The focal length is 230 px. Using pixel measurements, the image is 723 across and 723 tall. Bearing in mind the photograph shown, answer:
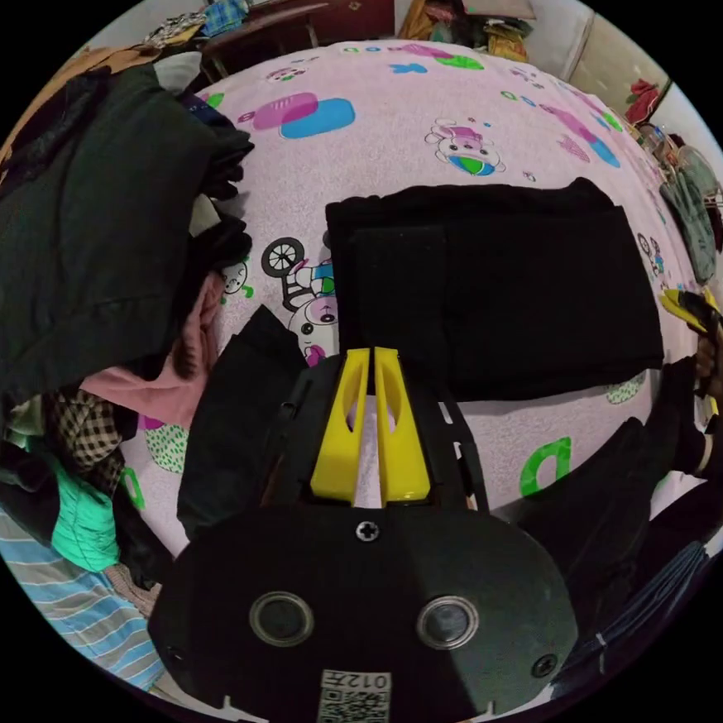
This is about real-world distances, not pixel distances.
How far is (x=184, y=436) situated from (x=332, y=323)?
294 mm

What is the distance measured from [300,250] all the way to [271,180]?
160mm

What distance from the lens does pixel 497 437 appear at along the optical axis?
0.259 metres

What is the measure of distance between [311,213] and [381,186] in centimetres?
11.1

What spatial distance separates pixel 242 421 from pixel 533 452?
1.219 feet

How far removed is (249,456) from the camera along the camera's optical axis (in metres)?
0.219

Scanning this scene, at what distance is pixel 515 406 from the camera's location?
0.258m

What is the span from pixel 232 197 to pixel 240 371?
0.258m

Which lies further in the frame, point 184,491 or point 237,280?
point 237,280

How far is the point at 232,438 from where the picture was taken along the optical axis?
225 millimetres

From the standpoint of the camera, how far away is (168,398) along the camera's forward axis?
25.4 centimetres

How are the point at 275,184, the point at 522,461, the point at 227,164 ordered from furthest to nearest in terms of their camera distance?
the point at 275,184
the point at 522,461
the point at 227,164

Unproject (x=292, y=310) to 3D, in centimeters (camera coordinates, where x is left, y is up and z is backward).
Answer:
(9.0, 6.5, -28.8)

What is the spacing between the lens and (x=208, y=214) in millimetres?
203

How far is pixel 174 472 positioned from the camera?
29.4 cm

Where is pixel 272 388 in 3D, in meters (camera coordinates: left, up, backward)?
(0.096, -0.029, -0.240)

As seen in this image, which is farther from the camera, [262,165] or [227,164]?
[262,165]

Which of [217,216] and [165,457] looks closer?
[217,216]

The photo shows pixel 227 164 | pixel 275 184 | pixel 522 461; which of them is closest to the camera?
pixel 227 164

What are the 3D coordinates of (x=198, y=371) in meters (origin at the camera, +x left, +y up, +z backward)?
(0.202, -0.014, -0.246)

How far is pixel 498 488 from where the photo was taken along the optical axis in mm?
256

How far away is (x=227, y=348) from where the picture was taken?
251 mm

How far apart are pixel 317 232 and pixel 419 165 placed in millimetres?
199
